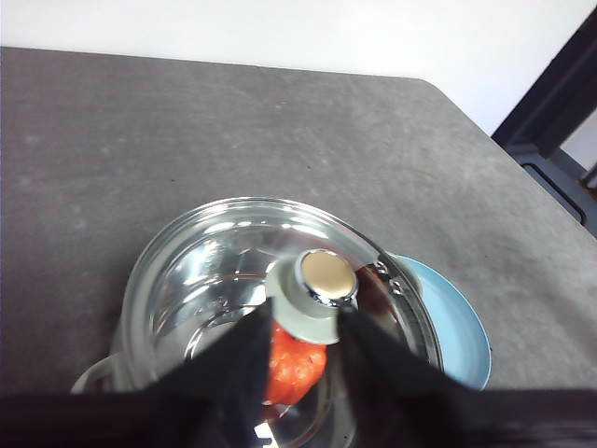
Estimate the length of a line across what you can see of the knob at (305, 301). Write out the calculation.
Physical size ≈ 6.0 cm
Edge pixels: (290, 332), (330, 250)
Apparent size = √((330 − 290)² + (332 − 250)²) = 91 px
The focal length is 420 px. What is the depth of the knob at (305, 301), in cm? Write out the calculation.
Distance = focal length × physical size ÷ apparent size = 420 × 6.0 ÷ 91 = 27.7 cm
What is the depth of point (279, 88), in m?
0.804
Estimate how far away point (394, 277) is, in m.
0.365
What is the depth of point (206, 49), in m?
0.743
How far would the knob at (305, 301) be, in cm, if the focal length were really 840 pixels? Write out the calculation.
Distance = focal length × physical size ÷ apparent size = 840 × 6.0 ÷ 91 = 55.4 cm
